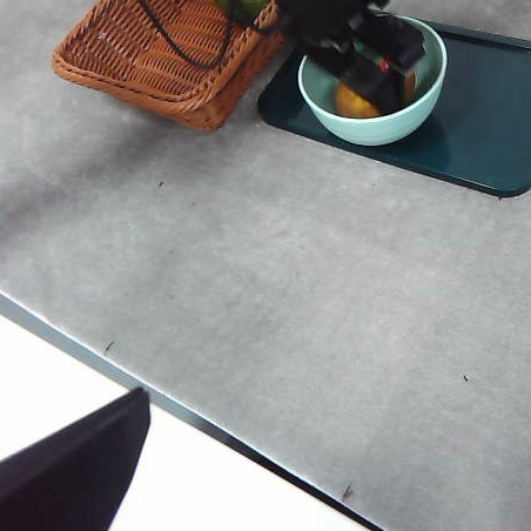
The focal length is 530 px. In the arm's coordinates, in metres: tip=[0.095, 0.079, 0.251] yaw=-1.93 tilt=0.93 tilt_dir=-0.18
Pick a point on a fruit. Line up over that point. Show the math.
Fruit: pixel (355, 103)
Spot straight below the gripper: (431, 519)
Offset right in the image: about -0.034 m
Offset up in the image: about 0.302 m
Image right, in the arm's axes = (cos(yaw), sin(yaw)) = (cos(-1.93), sin(-1.93)) = (-0.352, -0.936)
Image up, in the arm's axes = (-sin(yaw), cos(yaw)) = (0.936, -0.352)
Move = offset right * image right + offset up * image up = -0.034 * (-0.352, -0.936) + 0.302 * (0.936, -0.352) = (0.295, -0.074) m
Target = tip + move = (0.095, 0.079) + (0.295, -0.074) = (0.390, 0.005) m
Distance to move = sqrt(0.295^2 + (-0.074)^2) = 0.304 m
Lined up before moving (within 0.02 m)? 0.304 >= 0.02, so no
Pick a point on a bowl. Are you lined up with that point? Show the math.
Bowl: pixel (395, 118)
Spot straight below the gripper: (431, 519)
Offset right in the image: about -0.002 m
Offset up in the image: about 0.264 m
Image right, in the arm's axes = (cos(yaw), sin(yaw)) = (cos(-1.93), sin(-1.93)) = (-0.352, -0.936)
Image up, in the arm's axes = (-sin(yaw), cos(yaw)) = (0.936, -0.352)
Move = offset right * image right + offset up * image up = -0.002 * (-0.352, -0.936) + 0.264 * (0.936, -0.352) = (0.248, -0.091) m
Target = tip + move = (0.095, 0.079) + (0.248, -0.091) = (0.343, -0.012) m
Distance to move = sqrt(0.248^2 + (-0.091)^2) = 0.264 m
Lined up (within 0.02 m)? 0.264 >= 0.02, so no
